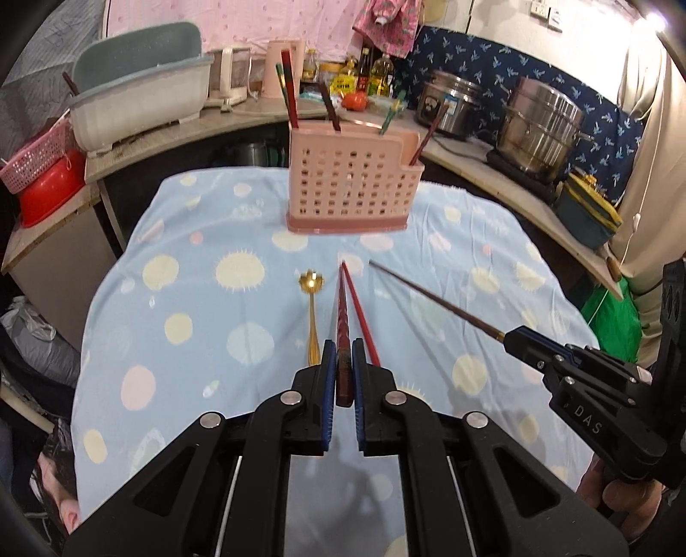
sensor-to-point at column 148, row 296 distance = 24.9 cm
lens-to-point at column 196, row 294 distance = 26.7 cm
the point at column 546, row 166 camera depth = 62.1 cm
